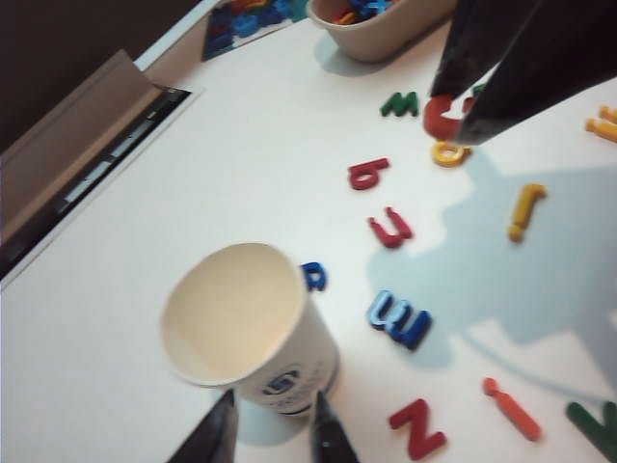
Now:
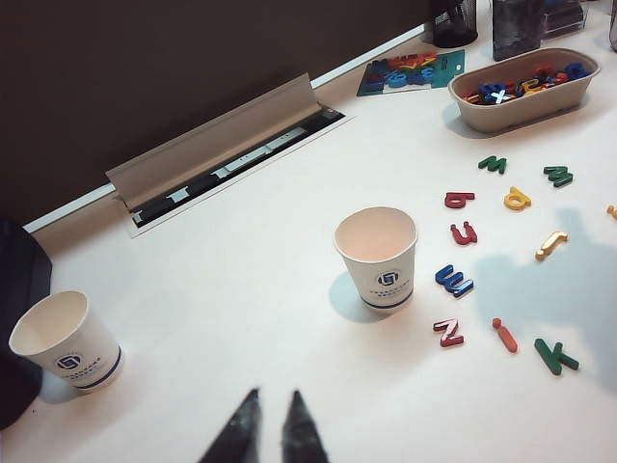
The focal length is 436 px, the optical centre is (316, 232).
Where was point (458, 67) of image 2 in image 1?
out of view
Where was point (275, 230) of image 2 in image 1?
[117, 302]
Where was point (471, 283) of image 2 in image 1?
[427, 316]
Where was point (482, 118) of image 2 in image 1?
[366, 42]
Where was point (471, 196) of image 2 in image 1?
[384, 163]
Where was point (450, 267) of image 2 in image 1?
[386, 295]
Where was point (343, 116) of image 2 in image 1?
[189, 93]
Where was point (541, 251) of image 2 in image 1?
[513, 225]
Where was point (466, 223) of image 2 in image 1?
[388, 209]
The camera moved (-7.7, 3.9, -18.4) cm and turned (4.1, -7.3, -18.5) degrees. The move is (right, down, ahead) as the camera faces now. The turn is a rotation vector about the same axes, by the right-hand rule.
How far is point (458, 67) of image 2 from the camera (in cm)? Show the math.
In image 1: out of view, so can't triangulate
Depth: about 75.4 cm
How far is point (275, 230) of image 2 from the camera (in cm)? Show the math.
In image 1: (117, 302)
Lens distortion: small
Corrected for the turn = (117, 302) rotated by (-4.1, 7.3, 18.5) degrees = (163, 274)
Shift in x = 163 - 275 = -112 px
Pixels from centre = 163 - 316 = -153 px
Depth = (focal length * move right - pixels from centre * move ahead) / shift = (436 * (-7.7) - (-153) * (-18.4)) / (-112) = (-3357.2 - 2815.2) / (-112) = -6172.4 / (-112) = 55.1 cm
